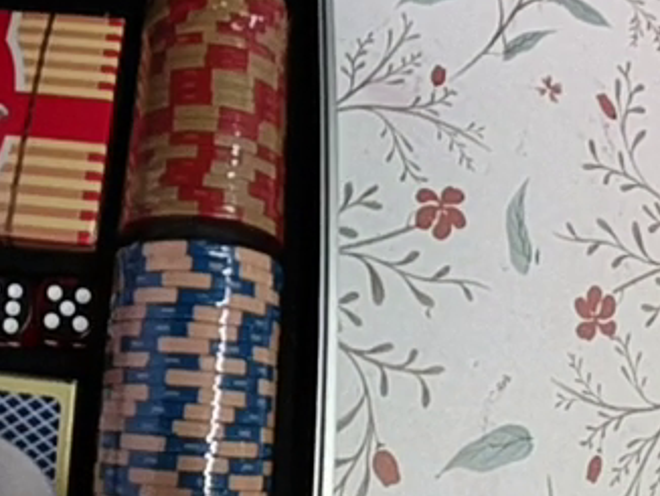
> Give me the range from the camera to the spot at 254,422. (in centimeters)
about 13.9 centimeters
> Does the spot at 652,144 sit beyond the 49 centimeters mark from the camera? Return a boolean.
false
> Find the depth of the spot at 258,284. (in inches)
about 5.8 inches
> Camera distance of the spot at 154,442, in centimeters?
about 13.0 centimeters
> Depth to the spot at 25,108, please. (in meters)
about 0.158 meters
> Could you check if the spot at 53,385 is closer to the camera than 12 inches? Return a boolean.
true
